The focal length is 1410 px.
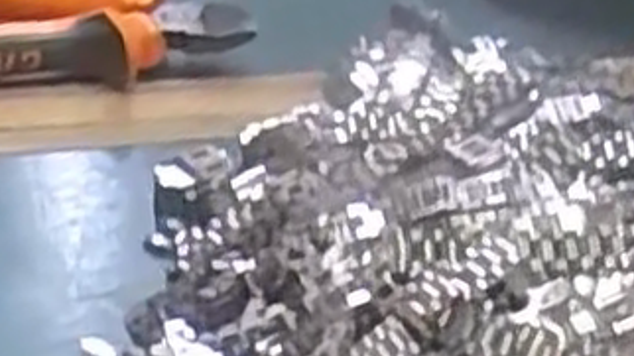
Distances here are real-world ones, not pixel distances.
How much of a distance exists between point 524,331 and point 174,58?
19.6cm

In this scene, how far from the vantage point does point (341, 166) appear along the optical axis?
46.2 cm

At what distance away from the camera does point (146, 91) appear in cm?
51.3

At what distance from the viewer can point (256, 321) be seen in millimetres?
407

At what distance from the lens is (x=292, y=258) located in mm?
418

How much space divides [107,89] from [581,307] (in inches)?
7.74

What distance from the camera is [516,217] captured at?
41.8 centimetres

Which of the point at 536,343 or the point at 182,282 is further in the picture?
the point at 182,282

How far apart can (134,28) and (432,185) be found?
0.137 meters

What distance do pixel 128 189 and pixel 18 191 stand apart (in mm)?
36

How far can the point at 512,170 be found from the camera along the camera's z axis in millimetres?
435

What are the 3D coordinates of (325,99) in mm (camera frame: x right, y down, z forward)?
(3, -28, 506)

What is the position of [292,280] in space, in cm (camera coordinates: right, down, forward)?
(-0.7, 3.0, 41.3)

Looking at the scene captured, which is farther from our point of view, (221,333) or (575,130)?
(575,130)

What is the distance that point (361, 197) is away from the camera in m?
0.444

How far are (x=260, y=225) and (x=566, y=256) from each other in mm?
94

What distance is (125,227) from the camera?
1.505 feet

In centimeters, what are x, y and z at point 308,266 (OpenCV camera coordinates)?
(-0.3, 2.6, 41.5)

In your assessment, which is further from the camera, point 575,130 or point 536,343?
point 575,130

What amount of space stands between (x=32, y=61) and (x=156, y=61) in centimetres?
4.5

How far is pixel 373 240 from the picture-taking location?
1.388ft
